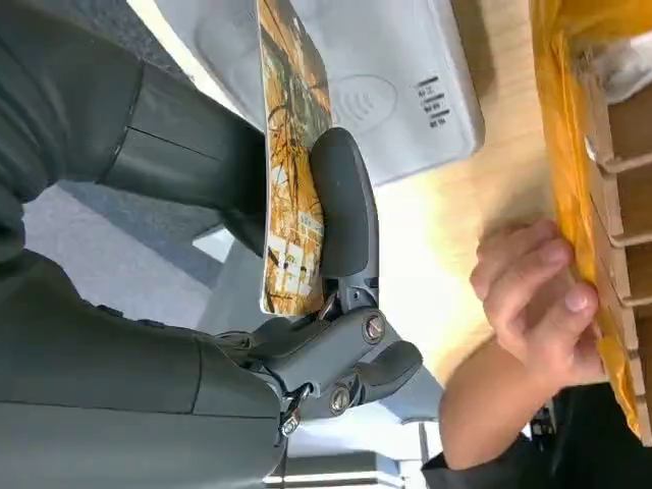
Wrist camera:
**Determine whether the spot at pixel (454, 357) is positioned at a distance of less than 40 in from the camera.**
Yes

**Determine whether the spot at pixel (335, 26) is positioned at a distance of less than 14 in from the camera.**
Yes

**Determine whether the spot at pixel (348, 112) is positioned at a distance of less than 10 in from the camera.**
Yes

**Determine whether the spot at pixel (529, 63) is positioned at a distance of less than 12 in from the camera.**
Yes

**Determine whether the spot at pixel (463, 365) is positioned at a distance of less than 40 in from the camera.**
Yes

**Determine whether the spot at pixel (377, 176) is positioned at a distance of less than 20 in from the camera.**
Yes

